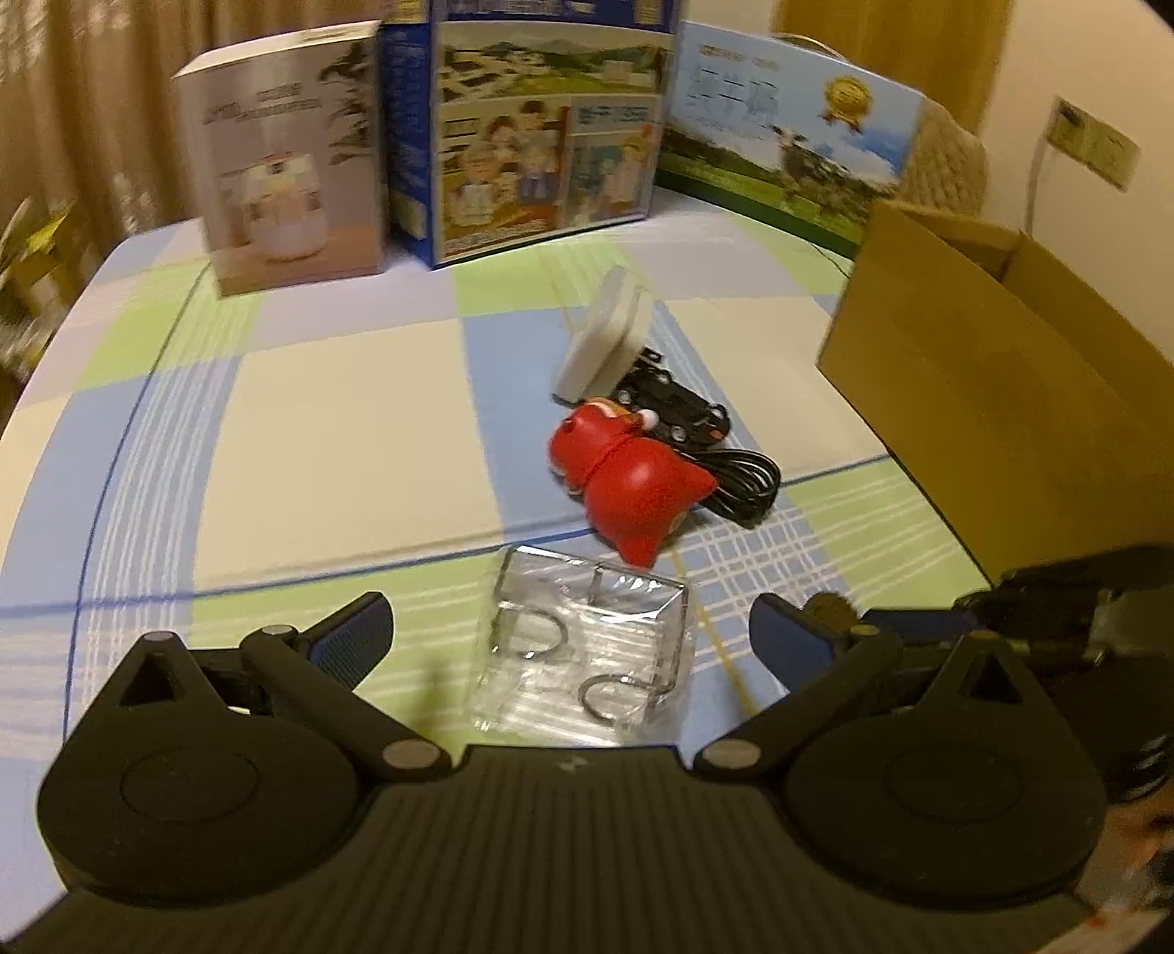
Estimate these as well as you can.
**Question:** Suppose you trimmed away the left half of the picture. Would most of the humidifier box seen at (279, 117) remain?
**Answer:** no

**Question:** To bring the humidifier box seen at (279, 117) to the middle of the view, should the image content be dragged left or right?
**Answer:** right

